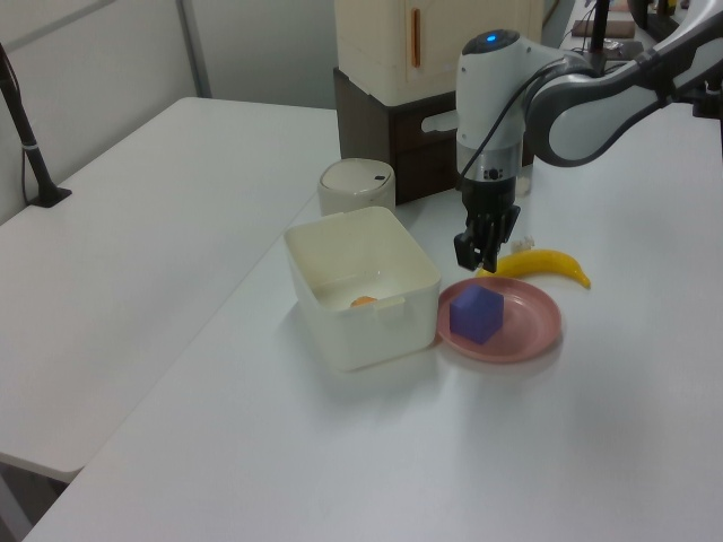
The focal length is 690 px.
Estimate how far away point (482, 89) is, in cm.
84.3
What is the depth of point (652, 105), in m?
0.770
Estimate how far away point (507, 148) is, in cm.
89.0
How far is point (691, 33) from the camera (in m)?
0.739
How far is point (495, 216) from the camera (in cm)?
99.0
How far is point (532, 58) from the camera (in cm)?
84.0
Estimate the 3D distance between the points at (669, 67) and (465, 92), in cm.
23.2
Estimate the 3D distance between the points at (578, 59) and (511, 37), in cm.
9.4
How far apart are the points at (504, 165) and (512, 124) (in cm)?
5.4
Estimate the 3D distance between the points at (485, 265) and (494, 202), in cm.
12.5
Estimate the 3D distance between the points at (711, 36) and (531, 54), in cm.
19.6
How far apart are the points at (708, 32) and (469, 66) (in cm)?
26.1
